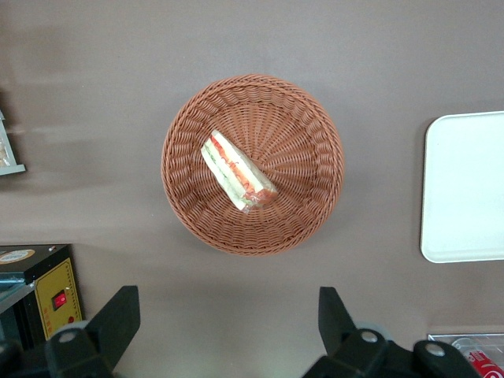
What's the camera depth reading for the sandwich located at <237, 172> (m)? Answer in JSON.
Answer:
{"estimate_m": 0.446}
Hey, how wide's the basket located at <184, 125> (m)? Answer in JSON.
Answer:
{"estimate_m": 0.288}
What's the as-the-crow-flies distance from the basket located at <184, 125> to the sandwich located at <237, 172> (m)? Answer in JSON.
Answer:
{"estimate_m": 0.122}
